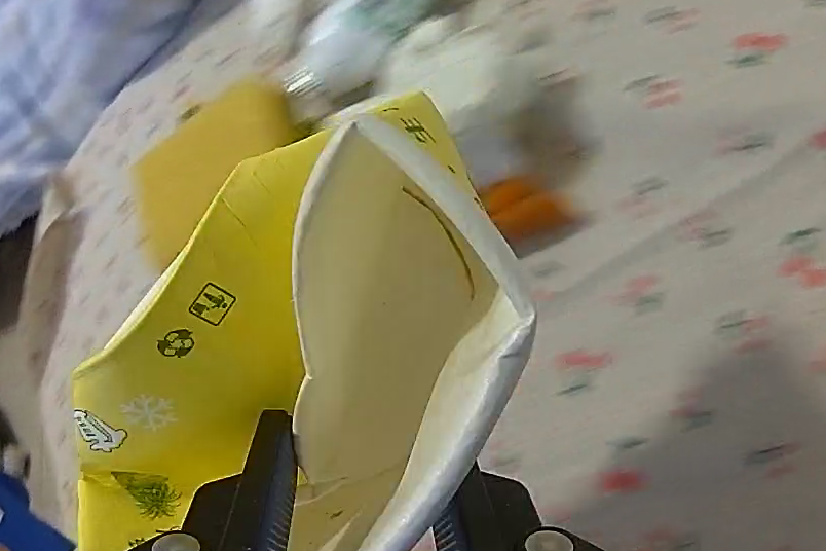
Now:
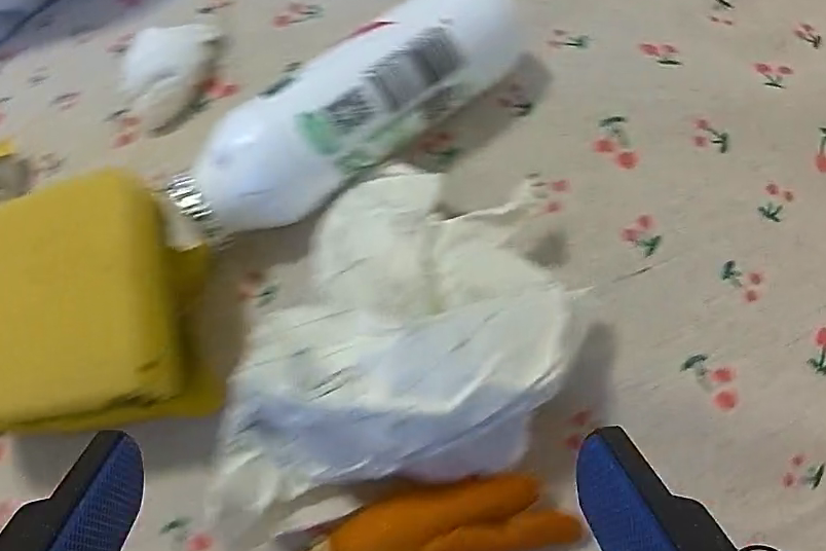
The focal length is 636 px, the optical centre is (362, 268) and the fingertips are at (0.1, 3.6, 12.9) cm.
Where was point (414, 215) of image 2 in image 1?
[428, 43]
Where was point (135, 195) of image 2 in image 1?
[262, 84]
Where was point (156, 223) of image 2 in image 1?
[280, 97]
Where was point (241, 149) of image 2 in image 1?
[320, 42]
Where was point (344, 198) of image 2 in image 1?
[391, 50]
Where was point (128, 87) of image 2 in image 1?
[257, 37]
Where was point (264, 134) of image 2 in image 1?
[331, 27]
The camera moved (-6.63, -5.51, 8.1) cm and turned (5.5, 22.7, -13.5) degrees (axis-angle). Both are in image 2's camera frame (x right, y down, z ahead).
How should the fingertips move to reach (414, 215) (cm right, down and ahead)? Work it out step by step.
In image 1: (428, 43)
Lens distortion: small
Without the rotation = (428, 43) rotated by (-5.5, -22.7, 13.5) degrees = (219, 97)
Disparity in x = 219 - 414 = -195 px
Pixels from centre = 219 - 362 = -143 px
Depth = (focal length × move right - pixels from centre × move ahead) / disparity = (636 × (-6.63) - (-143) × 8.1) / (-195) = (-4216.68 - (-1158.3)) / (-195) = -3058.38 / (-195) = 15.7 cm
Right of the camera = (x - centre x) × depth / focal length = (414 - 362) × 15.7 / 636 = 1.3 cm
Down from the camera = (y - centre y) × depth / focal length = (215 - 268) × 15.7 / 636 = -1.3 cm
From the fingertips = (right, down, depth) - fingertips = (1.3, -1.3, 15.7) - (0.1, 3.6, 12.9) = (1.2, -4.9, 2.8) cm
Would closing now pinch that exact spot? no
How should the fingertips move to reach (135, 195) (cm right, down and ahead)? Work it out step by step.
In image 1: (262, 84)
Lens distortion: too large to triangulate
Depth ≈ 15.5 cm
Right of the camera ≈ -5.8 cm
Down from the camera ≈ -1.9 cm
From the fingertips = (right, down, depth) - fingertips = (-5.8, -1.9, 15.5) - (0.1, 3.6, 12.9) = (-5.9, -5.5, 2.6) cm
Would closing now pinch that exact spot? no
